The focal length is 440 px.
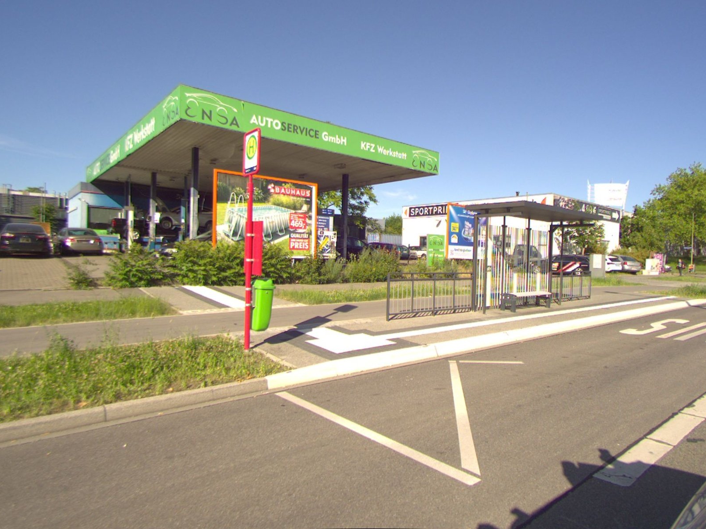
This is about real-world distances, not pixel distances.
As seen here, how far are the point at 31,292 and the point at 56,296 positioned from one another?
888 millimetres

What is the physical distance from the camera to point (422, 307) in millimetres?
9854

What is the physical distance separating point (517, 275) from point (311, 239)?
751 cm

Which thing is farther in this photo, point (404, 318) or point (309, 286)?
point (309, 286)

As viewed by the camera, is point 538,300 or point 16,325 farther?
point 538,300

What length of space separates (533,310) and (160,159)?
1860 centimetres

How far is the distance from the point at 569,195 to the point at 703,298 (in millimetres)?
23208

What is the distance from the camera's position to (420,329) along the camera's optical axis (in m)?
8.11

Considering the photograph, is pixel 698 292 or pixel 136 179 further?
pixel 136 179

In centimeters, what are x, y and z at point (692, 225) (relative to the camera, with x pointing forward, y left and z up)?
(6391, -5144, 560)

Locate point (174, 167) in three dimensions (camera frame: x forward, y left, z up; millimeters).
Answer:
(23632, 9409, 4937)

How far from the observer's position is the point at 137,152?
804 inches

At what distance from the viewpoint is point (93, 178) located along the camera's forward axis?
1081 inches

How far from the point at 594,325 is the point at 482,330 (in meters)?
3.76

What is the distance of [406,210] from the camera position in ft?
166

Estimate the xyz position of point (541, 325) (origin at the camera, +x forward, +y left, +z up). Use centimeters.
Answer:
(914, -402, -125)

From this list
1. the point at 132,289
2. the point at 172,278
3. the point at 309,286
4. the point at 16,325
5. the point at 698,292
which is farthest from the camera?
the point at 698,292

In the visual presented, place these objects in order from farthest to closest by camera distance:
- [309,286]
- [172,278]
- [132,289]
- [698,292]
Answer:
[698,292] > [309,286] > [172,278] > [132,289]

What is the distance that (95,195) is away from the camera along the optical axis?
1142 inches

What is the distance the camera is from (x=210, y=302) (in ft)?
34.8

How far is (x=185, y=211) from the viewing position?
72.9ft

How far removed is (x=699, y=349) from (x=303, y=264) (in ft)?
38.6

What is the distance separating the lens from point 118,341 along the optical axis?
655 cm
